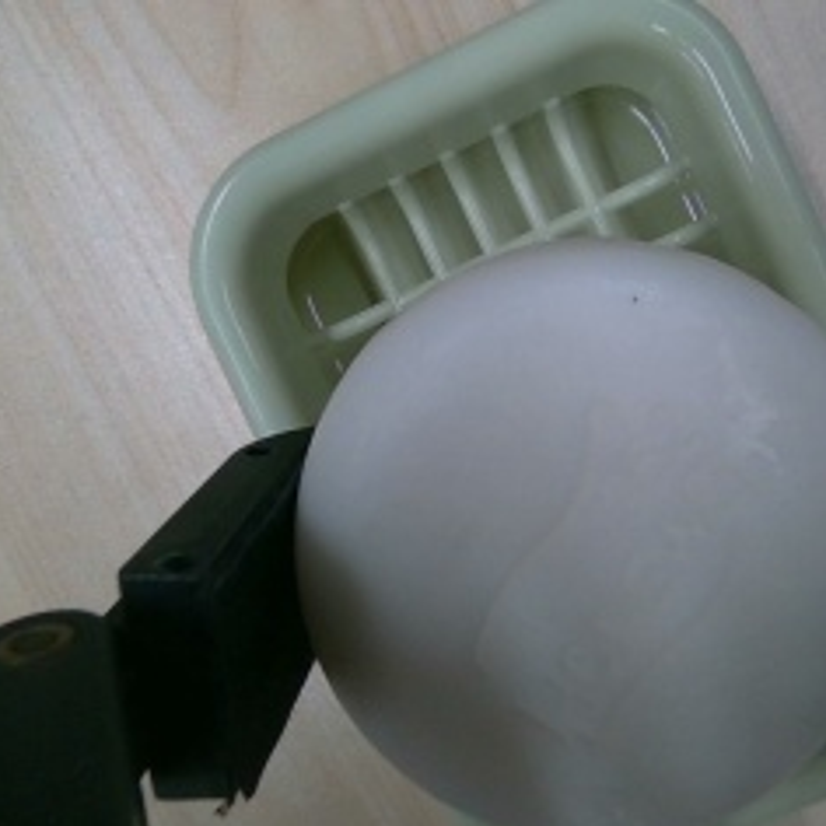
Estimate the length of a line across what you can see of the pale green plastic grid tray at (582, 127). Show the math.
Real size ≈ 8.4 cm
Opposite edges: (201, 217), (813, 217)
Size in pixels = 813 − 201 = 612 px
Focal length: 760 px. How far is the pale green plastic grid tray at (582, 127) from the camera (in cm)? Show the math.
Depth = focal length × real size ÷ size in pixels = 760 × 8.4 ÷ 612 = 10.4 cm
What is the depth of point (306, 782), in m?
0.151
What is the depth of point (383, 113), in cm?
10.4
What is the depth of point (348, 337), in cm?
12.5
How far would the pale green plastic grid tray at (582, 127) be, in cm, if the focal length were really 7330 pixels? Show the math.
Depth = focal length × real size ÷ size in pixels = 7330 × 8.4 ÷ 612 = 100.6 cm
